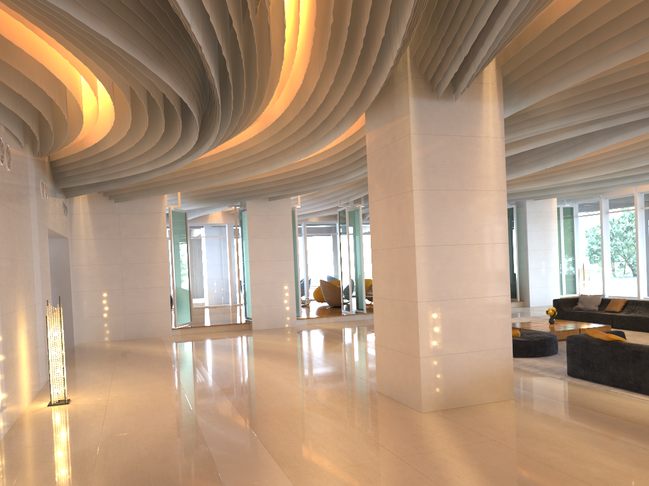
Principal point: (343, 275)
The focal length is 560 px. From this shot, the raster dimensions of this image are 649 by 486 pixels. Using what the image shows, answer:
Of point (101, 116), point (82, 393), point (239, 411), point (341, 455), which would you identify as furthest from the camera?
point (101, 116)

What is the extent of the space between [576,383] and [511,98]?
12.4 feet

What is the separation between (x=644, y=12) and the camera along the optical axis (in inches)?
186

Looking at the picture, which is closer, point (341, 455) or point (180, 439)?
point (341, 455)

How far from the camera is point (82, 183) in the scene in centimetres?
1113

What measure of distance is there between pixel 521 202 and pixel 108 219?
1270cm

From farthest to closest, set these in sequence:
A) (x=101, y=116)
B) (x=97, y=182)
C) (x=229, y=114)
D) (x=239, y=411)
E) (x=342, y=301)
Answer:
(x=342, y=301) → (x=97, y=182) → (x=101, y=116) → (x=229, y=114) → (x=239, y=411)

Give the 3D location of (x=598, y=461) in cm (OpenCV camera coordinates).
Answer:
(209, 153, 462)

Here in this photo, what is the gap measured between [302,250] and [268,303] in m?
8.52

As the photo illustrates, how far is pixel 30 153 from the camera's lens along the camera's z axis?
8725mm

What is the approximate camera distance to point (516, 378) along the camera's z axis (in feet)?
25.8

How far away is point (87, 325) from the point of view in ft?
46.3

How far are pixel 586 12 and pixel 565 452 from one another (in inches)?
154

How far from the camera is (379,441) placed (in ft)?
17.7

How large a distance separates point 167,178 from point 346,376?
6638 millimetres

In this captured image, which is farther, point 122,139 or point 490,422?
point 122,139

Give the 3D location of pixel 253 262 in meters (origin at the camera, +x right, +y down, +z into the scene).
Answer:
(-2.45, -0.36, 15.28)

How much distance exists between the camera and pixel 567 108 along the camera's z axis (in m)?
7.56

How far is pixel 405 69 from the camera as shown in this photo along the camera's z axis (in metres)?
6.27

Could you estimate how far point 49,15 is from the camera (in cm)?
446

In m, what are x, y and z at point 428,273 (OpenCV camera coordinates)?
(0.95, -0.03, 6.32)

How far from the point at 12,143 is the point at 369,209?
4.81m
